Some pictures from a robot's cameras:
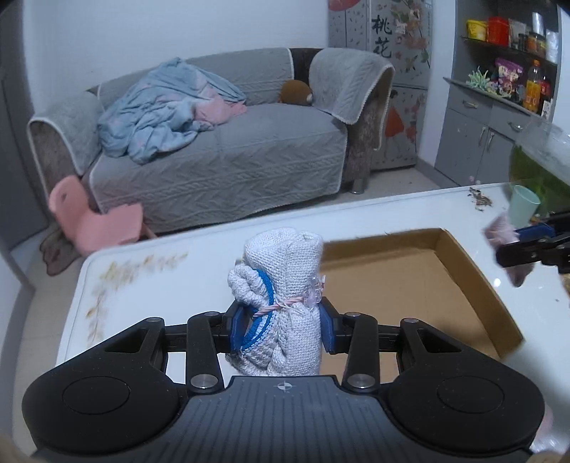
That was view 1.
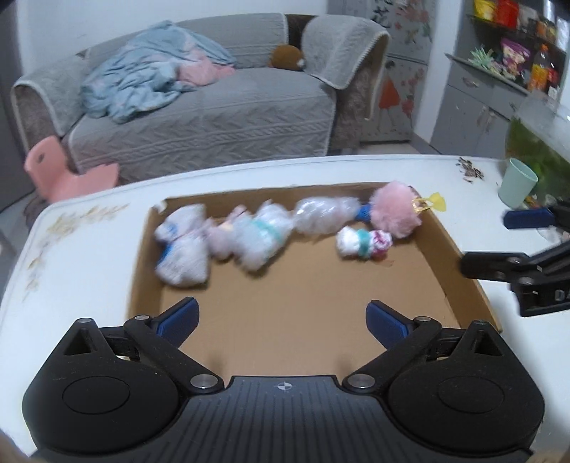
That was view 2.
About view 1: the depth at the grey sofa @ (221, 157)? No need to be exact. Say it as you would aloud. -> one hundred three centimetres
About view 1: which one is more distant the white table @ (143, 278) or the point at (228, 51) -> the point at (228, 51)
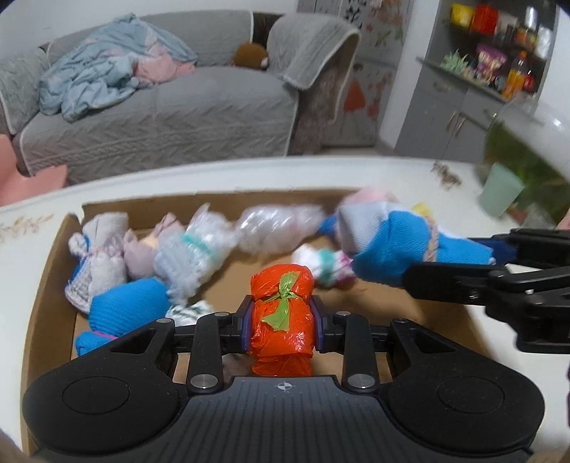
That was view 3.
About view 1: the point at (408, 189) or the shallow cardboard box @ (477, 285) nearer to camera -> the shallow cardboard box @ (477, 285)
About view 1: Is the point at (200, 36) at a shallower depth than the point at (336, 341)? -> no
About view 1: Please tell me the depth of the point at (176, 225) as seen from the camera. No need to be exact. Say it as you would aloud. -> one hundred fourteen centimetres
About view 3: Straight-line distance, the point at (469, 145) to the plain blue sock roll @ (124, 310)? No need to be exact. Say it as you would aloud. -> one hundred forty-three centimetres
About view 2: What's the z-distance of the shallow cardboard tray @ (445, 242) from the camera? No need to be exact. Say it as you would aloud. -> twenty-six centimetres
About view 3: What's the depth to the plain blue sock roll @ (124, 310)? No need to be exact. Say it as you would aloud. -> fourteen centimetres
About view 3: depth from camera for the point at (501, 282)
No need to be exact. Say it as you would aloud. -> eight centimetres
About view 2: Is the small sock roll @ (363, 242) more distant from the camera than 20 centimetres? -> yes
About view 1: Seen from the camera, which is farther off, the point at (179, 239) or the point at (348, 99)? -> the point at (348, 99)
